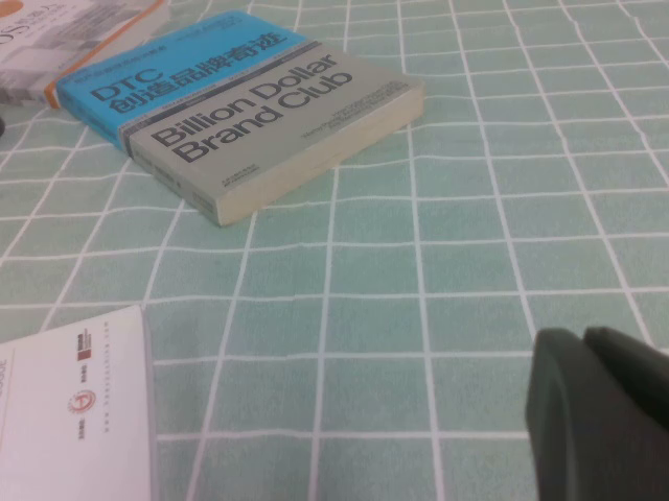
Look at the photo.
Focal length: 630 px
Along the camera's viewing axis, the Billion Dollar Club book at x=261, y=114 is forty-two centimetres out.
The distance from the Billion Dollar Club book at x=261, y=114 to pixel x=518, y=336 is twenty-three centimetres.
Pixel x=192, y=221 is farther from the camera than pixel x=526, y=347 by nine centimetres.
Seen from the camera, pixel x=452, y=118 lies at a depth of forty-three centimetres.
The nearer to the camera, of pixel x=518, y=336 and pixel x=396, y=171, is pixel x=518, y=336.
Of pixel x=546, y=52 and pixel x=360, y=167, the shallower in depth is pixel x=360, y=167.
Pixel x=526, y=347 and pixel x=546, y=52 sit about thirty-one centimetres from each other.
